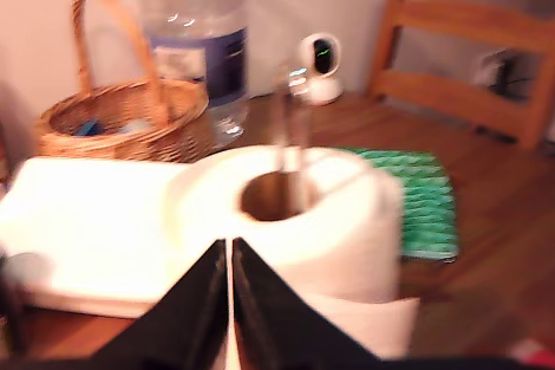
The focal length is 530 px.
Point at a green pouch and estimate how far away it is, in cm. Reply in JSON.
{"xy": [430, 238], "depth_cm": 54.5}
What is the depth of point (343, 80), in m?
1.041
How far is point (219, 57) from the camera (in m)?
0.724
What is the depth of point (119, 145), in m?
0.564
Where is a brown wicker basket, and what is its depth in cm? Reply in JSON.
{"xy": [181, 135], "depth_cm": 60.3}
